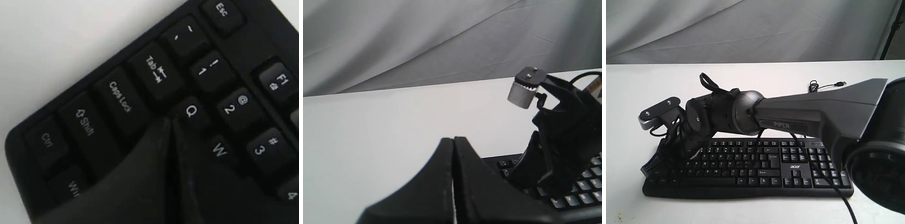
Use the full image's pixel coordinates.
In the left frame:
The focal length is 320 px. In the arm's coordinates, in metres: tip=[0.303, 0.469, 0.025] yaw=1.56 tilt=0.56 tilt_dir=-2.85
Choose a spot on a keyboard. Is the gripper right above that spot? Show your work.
Keyboard: pixel (266, 140)
Spot straight below the gripper: (181, 150)
Error right in the image: about 0.036 m
Error up in the image: about 0.007 m
Image right, in the arm's axes = (cos(yaw), sin(yaw)) = (cos(1.56), sin(1.56)) = (0.011, 1.000)
Image up, in the arm's axes = (-sin(yaw), cos(yaw)) = (-1.000, 0.011)
Move = error right * image right + error up * image up = 0.036 * (0.011, 1.000) + 0.007 * (-1.000, 0.011) = (-0.007, 0.036) m
New position = tip + move = (0.303, 0.469) + (-0.007, 0.036) = (0.296, 0.505) m
Distance to move = sqrt((-0.007)^2 + 0.036^2) = 0.037 m
Lined up (within 0.02 m)? 0.037 >= 0.02, so no
